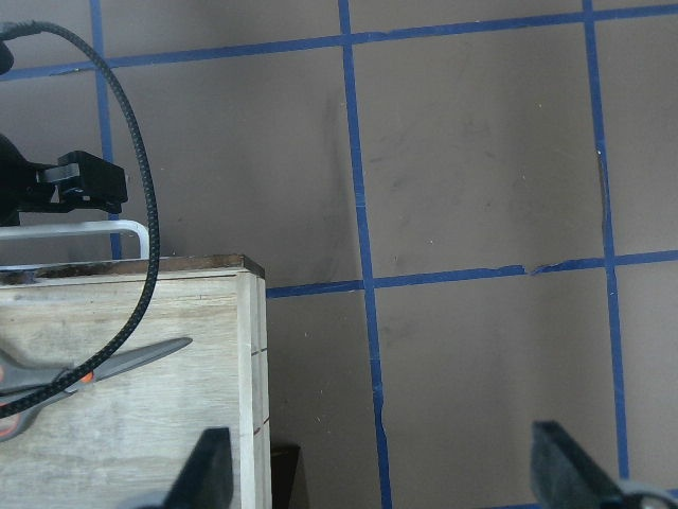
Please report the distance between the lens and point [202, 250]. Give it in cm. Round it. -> Roughly 48 centimetres.
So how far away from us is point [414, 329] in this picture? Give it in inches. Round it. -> Roughly 19 inches.
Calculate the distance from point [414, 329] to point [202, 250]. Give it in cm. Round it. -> Roughly 22 centimetres.
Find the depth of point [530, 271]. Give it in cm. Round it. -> Roughly 48 centimetres.
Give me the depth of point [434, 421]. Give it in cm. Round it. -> Roughly 48 centimetres.
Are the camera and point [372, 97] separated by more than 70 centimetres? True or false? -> False.
